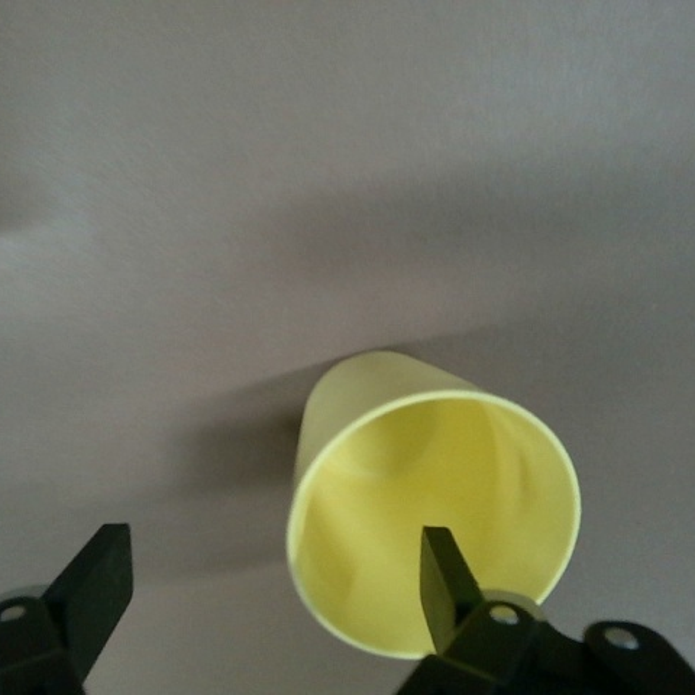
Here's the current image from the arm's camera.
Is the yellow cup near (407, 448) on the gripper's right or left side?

right

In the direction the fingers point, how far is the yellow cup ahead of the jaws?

0.058 m

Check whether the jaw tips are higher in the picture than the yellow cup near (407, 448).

no

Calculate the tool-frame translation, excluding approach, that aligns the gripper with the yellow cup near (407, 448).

right by 0.048 m, then up by 0.020 m

